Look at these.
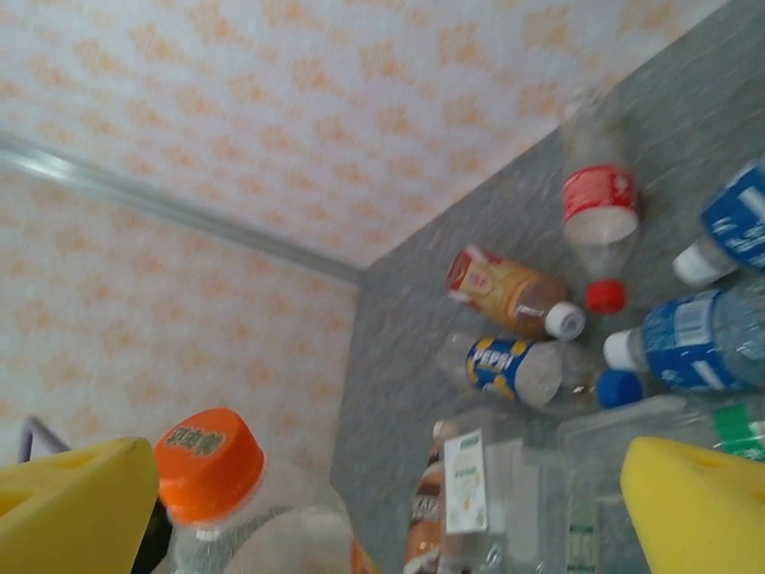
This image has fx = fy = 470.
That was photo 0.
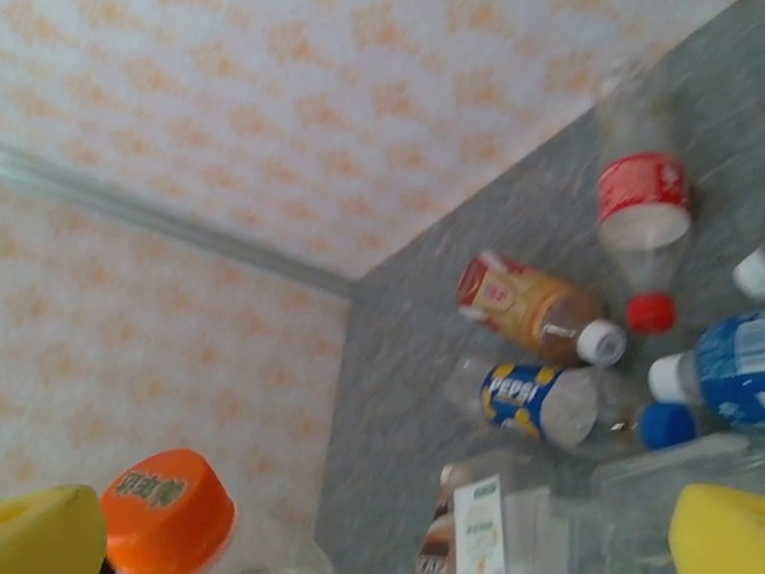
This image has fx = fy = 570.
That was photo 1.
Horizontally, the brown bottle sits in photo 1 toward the right.
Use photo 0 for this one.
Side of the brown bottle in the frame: right.
